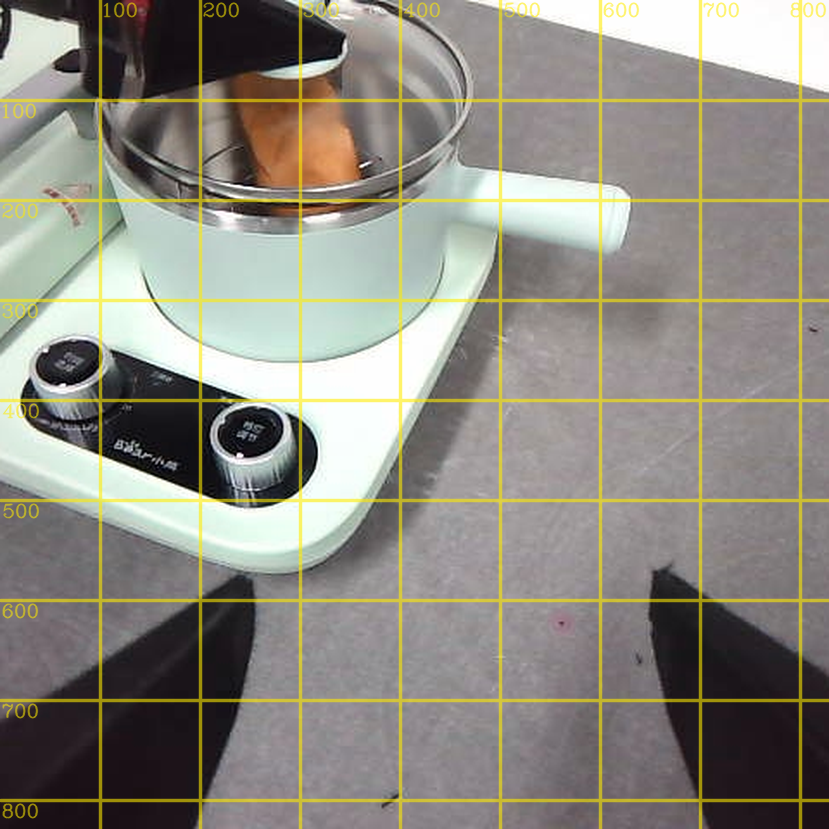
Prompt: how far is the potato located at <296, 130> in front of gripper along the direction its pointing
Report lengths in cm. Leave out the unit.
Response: 25.3

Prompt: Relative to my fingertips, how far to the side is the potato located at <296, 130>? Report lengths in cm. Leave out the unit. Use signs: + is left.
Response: 6.7

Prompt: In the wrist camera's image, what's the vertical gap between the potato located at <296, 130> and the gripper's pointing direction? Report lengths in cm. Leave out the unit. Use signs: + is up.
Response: 6.3

